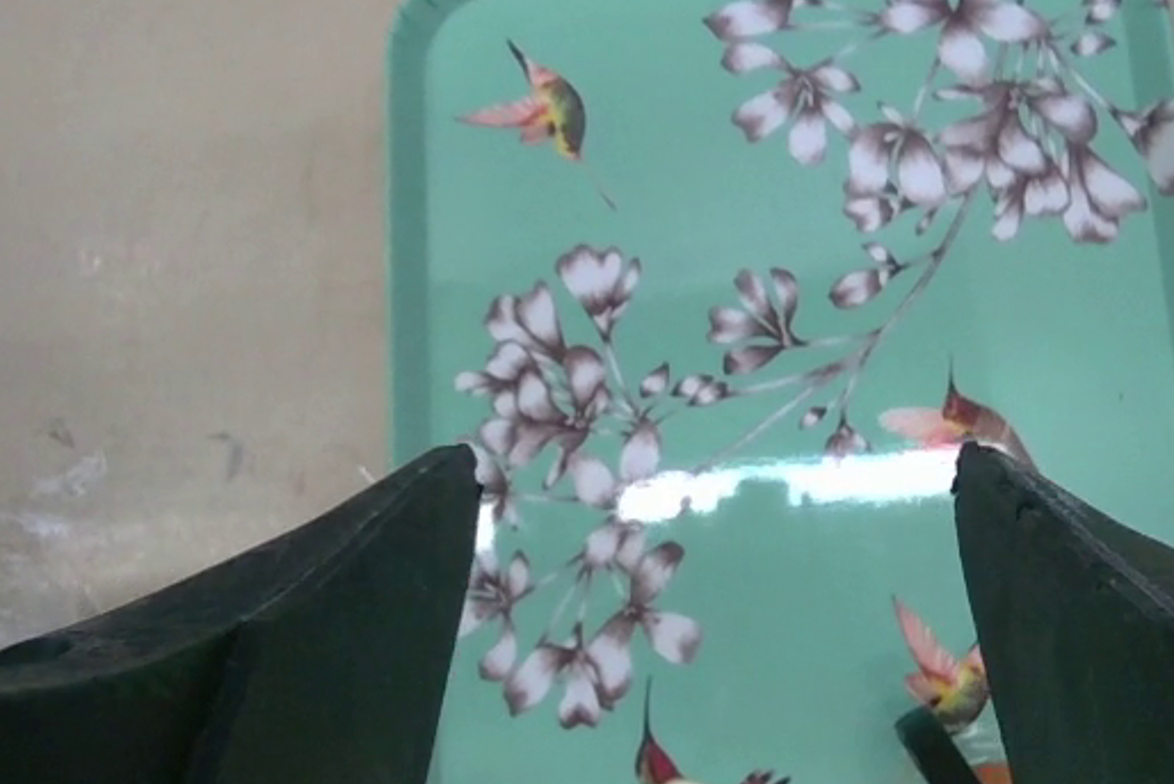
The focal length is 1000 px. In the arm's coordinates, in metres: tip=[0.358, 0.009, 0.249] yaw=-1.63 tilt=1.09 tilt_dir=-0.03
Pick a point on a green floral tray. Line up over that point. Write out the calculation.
Green floral tray: at (793, 218)
Going straight down, the gripper lands at: (744, 586)
Error right in the picture ≈ 0.020 m
Error up in the picture ≈ 0.138 m
Picture right, in the arm's axes = (cos(yaw), sin(yaw)) = (cos(-1.63), sin(-1.63)) = (-0.059, -0.998)
Picture up, in the arm's axes = (-sin(yaw), cos(yaw)) = (0.998, -0.059)
Move = error right × picture right + error up × picture up = 0.020 × (-0.059, -0.998) + 0.138 × (0.998, -0.059) = (0.137, -0.028) m
New position = tip + move = (0.358, 0.009) + (0.137, -0.028) = (0.495, -0.019) m
Distance to move = √(0.137² + (-0.028)²) = 0.140 m
Lined up before the move (within 0.02 m)? 0.140 ≥ 0.02, so no
